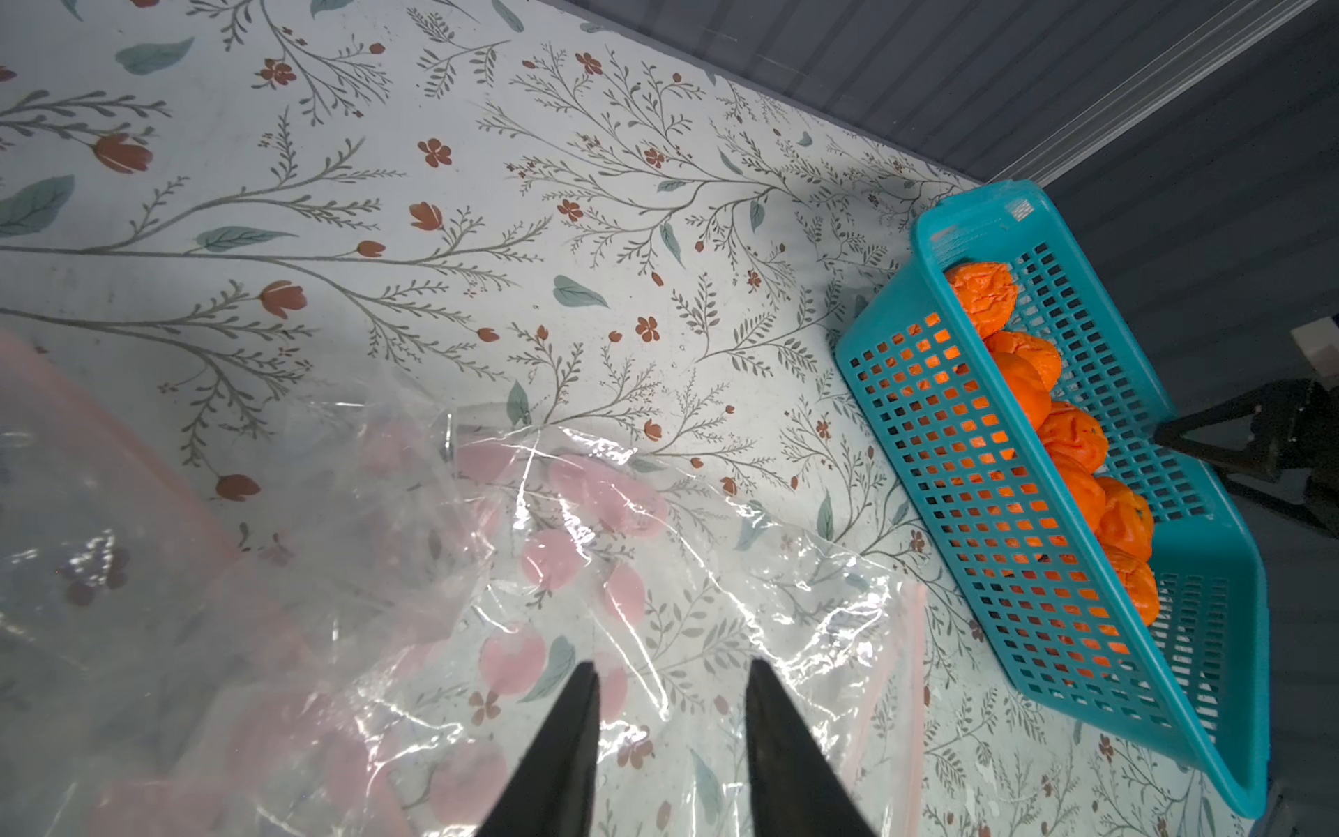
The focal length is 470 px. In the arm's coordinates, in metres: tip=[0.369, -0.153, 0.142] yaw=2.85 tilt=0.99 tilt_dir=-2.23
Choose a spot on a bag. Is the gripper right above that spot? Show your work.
Bag: pixel (579, 506)
Going straight down, the gripper lands at: (524, 665)
Error right in the image: about 0.018 m
Error up in the image: about 0.065 m
Image right, in the arm's axes = (cos(yaw), sin(yaw)) = (cos(2.85), sin(2.85)) = (-0.958, 0.287)
Image up, in the arm's axes = (-sin(yaw), cos(yaw)) = (-0.287, -0.958)
Move = error right * image right + error up * image up = 0.018 * (-0.958, 0.287) + 0.065 * (-0.287, -0.958) = (-0.036, -0.057) m
Goal = tip + move = (0.369, -0.153) + (-0.036, -0.057) = (0.333, -0.210) m
Distance to move = sqrt((-0.036)^2 + (-0.057)^2) = 0.067 m
Lined up (within 0.02 m)? 0.067 >= 0.02, so no
